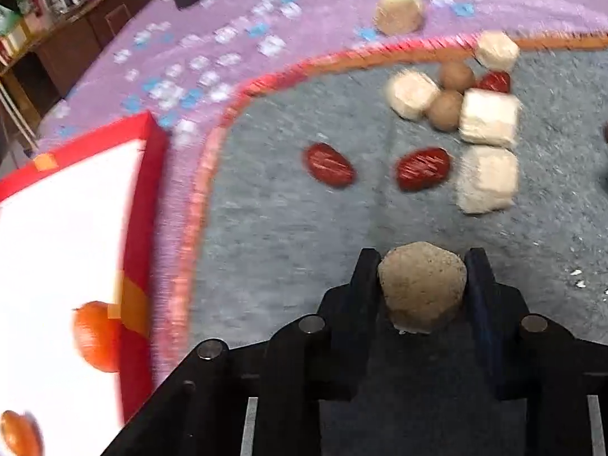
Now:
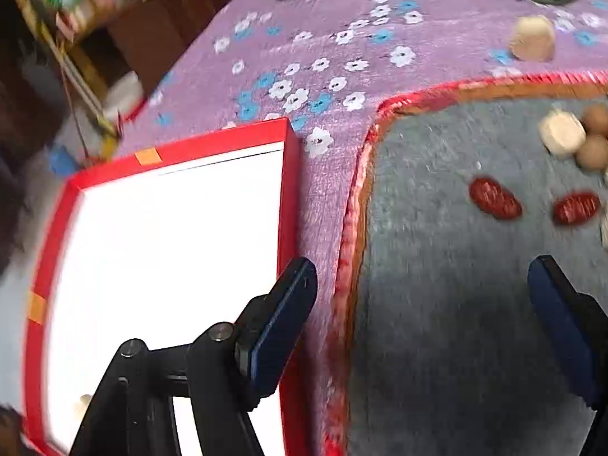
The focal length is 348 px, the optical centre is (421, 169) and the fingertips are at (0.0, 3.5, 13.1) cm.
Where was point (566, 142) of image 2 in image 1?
[413, 101]
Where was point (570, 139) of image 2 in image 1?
[418, 98]
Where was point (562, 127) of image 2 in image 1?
[410, 86]
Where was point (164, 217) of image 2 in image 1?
[54, 217]
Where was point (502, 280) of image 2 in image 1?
[330, 251]
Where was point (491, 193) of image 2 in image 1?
[325, 160]
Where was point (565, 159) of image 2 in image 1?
[417, 120]
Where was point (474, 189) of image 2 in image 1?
[309, 159]
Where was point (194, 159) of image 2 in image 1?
[79, 160]
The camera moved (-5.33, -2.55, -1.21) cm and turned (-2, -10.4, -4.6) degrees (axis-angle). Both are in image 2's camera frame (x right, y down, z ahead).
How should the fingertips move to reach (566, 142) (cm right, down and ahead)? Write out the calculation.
In image 1: (413, 101)
Lens distortion: too large to triangulate
Depth ≈ 18.9 cm
Right of the camera ≈ 8.4 cm
Down from the camera ≈ -1.5 cm
Offset = (right, down, depth) - fingertips = (8.4, -1.5, 18.9) - (0.0, 3.5, 13.1) = (8.4, -5.0, 5.8) cm
Between the fingers? no
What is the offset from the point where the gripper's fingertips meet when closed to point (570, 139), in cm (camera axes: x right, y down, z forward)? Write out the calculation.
In image 1: (418, 98)
Lens distortion: too large to triangulate
Depth ≈ 19.0 cm
Right of the camera ≈ 8.8 cm
Down from the camera ≈ -1.7 cm
Offset = (right, down, depth) - fingertips = (8.8, -1.7, 19.0) - (0.0, 3.5, 13.1) = (8.8, -5.2, 5.9) cm
Between the fingers? no
